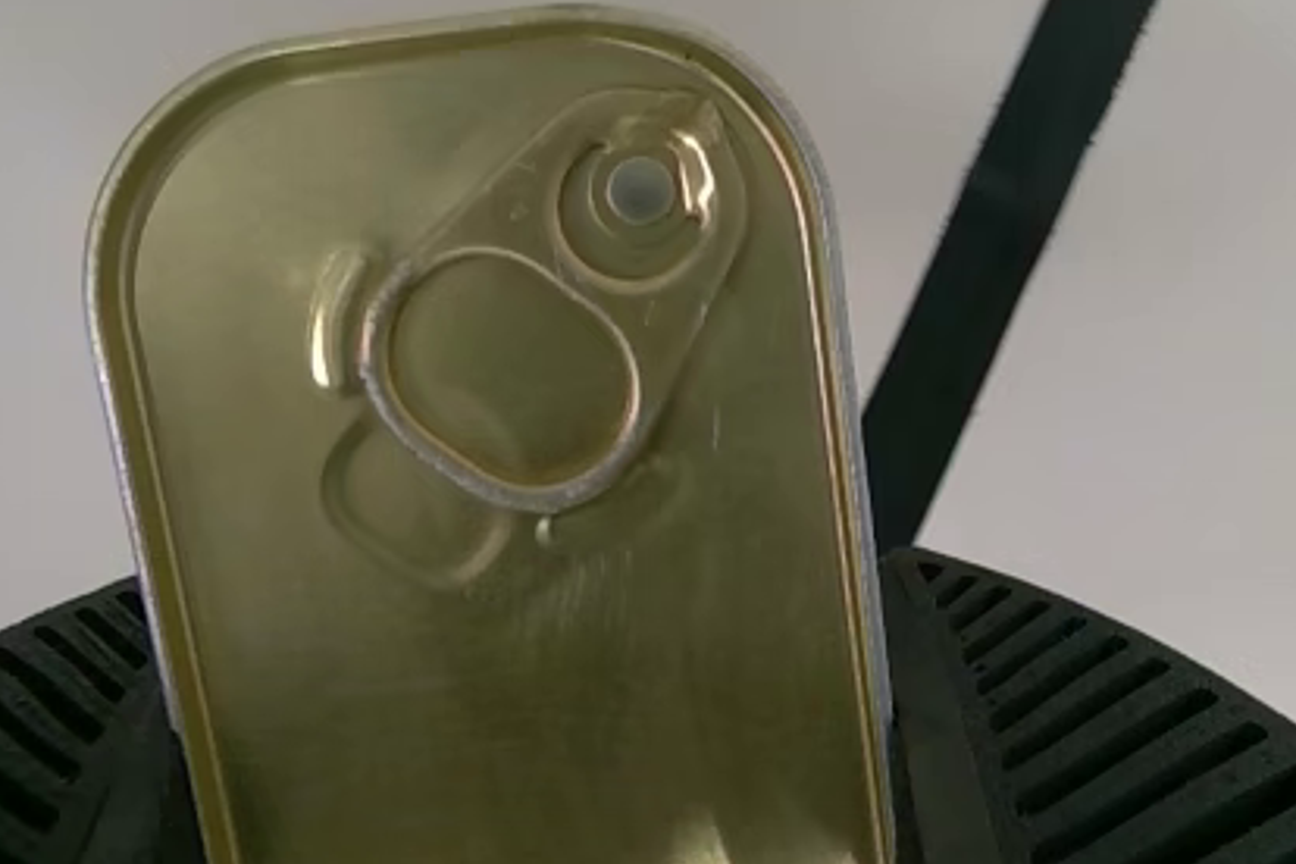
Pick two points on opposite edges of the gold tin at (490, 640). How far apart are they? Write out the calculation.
Actual size: about 5.2 cm
Edge pixels: (170, 682), (871, 592)
Size in pixels = sqrt((871 - 170)^2 + (682 - 592)^2) = 707 px
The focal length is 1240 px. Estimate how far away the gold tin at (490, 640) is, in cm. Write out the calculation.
Distance = focal length * actual size / size in pixels = 1240 * 5.2 / 707 = 9.1 cm
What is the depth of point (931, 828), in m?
0.08
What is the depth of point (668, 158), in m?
0.09
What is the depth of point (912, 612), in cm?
10.5
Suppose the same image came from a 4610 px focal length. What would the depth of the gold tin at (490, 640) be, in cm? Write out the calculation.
Distance = focal length * actual size / size in pixels = 4610 * 5.2 / 707 = 33.9 cm
